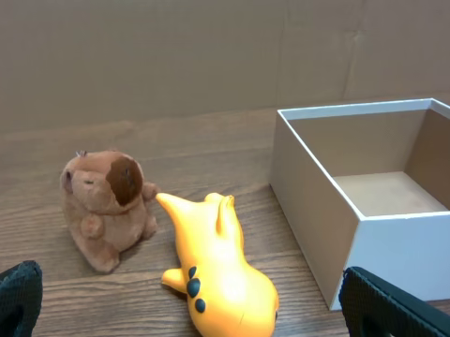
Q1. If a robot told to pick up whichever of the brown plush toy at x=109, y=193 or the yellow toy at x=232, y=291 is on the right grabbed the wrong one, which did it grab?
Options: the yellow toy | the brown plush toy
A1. the brown plush toy

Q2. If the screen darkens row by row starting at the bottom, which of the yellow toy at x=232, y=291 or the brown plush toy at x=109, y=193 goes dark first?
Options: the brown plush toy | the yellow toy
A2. the yellow toy

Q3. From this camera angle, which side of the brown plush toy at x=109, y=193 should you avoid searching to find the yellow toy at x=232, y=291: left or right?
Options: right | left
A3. left

